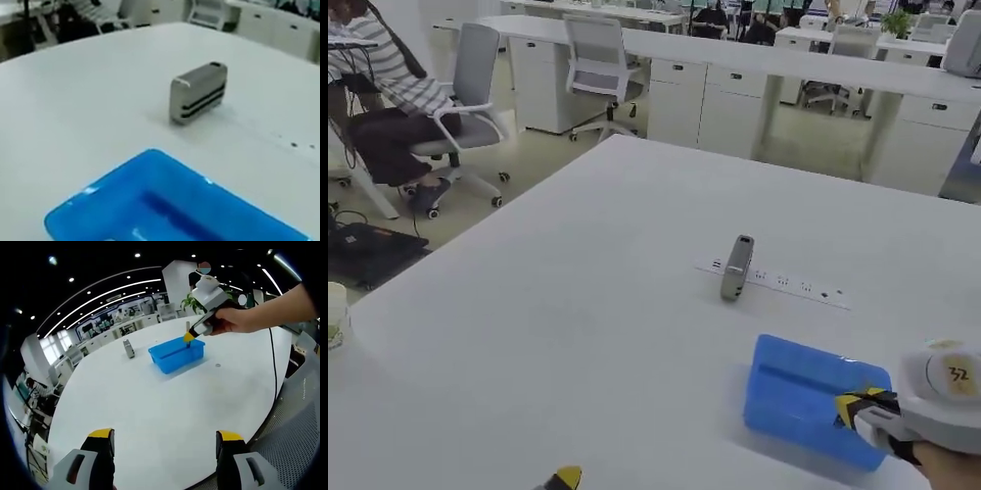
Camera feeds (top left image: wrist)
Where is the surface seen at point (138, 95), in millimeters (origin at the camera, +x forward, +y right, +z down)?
(443, -38, -43)

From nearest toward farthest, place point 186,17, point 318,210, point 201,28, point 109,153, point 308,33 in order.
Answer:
point 318,210
point 109,153
point 201,28
point 308,33
point 186,17

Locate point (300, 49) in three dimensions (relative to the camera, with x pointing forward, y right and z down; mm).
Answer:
(2135, 1333, -709)

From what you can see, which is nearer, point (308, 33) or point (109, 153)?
point (109, 153)

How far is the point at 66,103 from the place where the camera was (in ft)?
1.340

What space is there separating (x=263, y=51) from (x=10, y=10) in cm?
209.2

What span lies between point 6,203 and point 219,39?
815 mm

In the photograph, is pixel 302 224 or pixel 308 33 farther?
pixel 308 33

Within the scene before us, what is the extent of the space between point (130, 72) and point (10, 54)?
230.3 cm

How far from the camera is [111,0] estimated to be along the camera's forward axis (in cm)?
386.2

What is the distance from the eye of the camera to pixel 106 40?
2.470 feet

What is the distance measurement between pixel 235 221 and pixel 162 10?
136.03 inches

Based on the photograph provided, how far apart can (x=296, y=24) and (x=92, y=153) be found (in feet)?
8.040

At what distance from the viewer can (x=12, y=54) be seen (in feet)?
7.285

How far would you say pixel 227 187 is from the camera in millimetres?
269

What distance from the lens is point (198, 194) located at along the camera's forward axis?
0.211 m

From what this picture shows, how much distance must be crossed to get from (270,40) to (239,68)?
2.067m

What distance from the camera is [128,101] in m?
0.422

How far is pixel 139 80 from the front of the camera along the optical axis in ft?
1.630

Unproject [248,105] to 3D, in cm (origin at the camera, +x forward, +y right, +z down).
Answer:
(44.1, 15.8, -2.9)

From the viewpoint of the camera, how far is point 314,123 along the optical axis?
15.97 inches

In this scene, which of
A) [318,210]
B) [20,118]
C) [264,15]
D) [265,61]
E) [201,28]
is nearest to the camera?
[318,210]

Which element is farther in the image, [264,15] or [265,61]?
[264,15]
